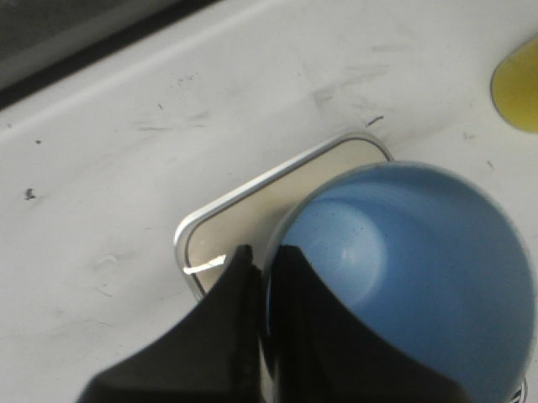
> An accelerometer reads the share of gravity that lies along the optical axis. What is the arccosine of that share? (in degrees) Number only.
8
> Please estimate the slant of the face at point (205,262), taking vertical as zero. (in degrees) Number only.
84
